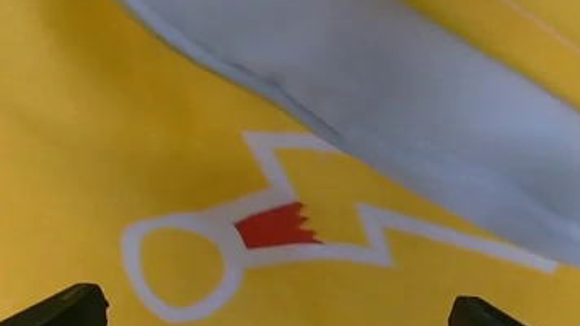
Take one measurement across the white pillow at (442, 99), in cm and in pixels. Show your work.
Real size: about 4.9 cm
Opposite edges: (391, 179), (476, 49)
Size in pixels = sqrt((476 - 391)^2 + (179 - 49)^2) = 155 px
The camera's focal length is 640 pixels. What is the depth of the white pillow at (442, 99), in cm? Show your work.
Depth = focal length * real size / size in pixels = 640 * 4.9 / 155 = 20.2 cm
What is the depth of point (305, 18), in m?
0.194
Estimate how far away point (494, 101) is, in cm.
20.6
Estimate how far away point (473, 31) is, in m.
0.199
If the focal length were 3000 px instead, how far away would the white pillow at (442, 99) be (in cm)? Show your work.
Depth = focal length * real size / size in pixels = 3000 * 4.9 / 155 = 94.8 cm
